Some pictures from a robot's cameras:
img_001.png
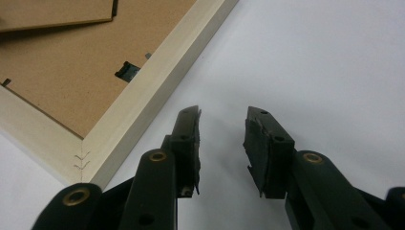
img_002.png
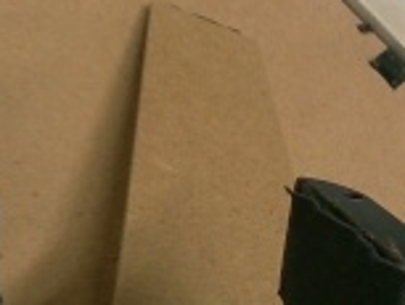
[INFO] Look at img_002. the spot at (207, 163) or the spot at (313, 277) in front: The spot at (313, 277)
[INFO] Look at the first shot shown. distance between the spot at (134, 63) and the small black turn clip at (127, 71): 0.3 inches
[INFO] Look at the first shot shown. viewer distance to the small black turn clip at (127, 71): 6.1 inches
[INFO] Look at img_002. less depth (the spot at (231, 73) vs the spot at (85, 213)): The spot at (85, 213)
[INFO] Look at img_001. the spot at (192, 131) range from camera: 3.2 inches
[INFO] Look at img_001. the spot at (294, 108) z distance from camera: 5.6 inches
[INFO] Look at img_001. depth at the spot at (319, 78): 5.9 inches
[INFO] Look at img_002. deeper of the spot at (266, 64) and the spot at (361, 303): The spot at (266, 64)
